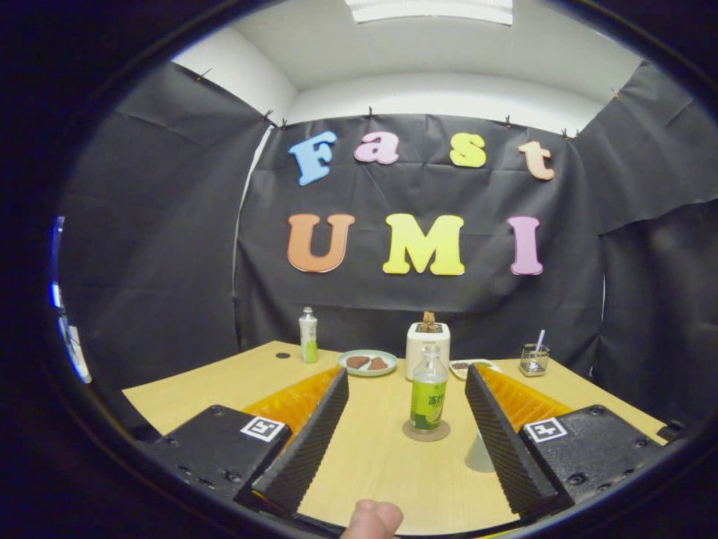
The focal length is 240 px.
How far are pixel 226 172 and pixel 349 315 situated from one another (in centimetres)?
90.8

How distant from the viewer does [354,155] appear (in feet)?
3.311

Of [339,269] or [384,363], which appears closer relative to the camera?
[384,363]

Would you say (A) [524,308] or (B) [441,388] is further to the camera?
(A) [524,308]

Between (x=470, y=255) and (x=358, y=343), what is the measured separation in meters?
0.602

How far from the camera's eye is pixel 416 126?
0.942 metres

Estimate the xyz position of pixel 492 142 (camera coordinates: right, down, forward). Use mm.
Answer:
(590, -712, 863)

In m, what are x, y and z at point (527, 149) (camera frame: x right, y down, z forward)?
(0.762, -0.688, 0.803)

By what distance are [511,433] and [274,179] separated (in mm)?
1268

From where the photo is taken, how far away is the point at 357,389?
20.83 inches

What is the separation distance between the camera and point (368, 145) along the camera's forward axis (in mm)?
995

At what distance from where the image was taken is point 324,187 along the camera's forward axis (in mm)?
1033

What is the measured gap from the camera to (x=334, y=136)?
1.041m

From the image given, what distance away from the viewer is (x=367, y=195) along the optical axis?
99.6cm

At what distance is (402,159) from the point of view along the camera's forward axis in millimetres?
958

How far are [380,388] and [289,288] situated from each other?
2.027ft

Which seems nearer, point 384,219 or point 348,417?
point 348,417
